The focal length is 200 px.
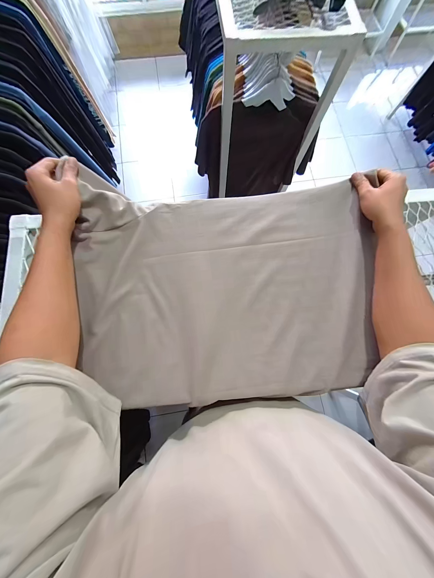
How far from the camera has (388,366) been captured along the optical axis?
0.31m

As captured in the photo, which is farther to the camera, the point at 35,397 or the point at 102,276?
the point at 102,276

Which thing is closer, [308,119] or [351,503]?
[351,503]

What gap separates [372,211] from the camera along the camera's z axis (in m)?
0.38

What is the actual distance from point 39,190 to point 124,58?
7.654 ft

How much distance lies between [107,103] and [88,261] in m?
1.91

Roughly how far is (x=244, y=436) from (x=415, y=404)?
0.22 metres

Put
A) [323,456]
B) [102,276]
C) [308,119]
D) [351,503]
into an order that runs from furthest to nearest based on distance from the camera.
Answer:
[308,119]
[102,276]
[323,456]
[351,503]

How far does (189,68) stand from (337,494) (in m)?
1.78

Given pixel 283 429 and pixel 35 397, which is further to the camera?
pixel 283 429

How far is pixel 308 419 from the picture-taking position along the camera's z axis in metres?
0.32

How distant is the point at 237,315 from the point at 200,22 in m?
1.37

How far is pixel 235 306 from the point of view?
40.5cm

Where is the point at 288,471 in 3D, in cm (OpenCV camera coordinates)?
(8.2, 20.8, 22.9)

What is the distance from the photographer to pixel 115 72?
1.71 meters

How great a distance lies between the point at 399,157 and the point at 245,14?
6.607 feet

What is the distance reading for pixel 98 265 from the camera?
0.40 metres

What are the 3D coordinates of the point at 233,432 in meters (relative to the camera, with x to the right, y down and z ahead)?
(0.025, 0.217, 0.305)

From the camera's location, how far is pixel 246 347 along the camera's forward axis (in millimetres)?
390

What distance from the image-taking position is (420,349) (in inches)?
11.66

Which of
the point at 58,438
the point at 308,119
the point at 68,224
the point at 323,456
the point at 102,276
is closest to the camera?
the point at 58,438

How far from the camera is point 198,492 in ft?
0.71

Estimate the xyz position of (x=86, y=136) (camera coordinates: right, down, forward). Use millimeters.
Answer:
(-725, -847, 1123)
